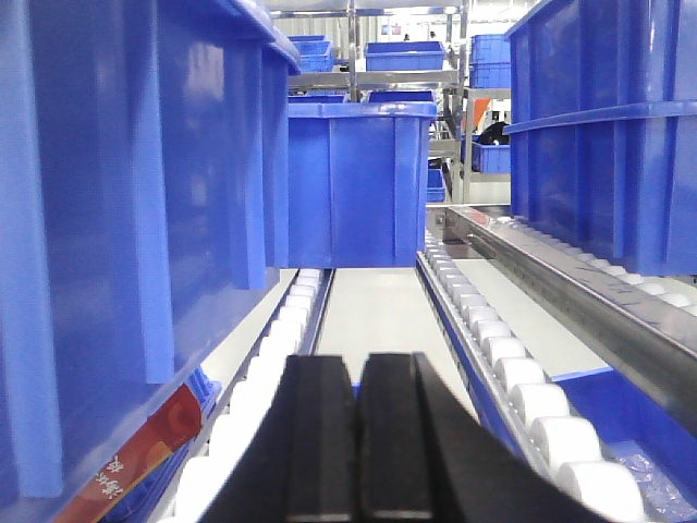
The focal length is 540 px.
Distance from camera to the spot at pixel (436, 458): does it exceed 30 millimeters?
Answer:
yes
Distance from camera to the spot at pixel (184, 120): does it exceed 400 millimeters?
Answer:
no
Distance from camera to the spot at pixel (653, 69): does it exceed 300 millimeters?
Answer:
yes
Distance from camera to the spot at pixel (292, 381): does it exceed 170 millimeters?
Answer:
no
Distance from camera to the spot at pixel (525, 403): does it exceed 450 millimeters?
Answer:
no
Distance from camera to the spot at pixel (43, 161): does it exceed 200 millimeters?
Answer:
no
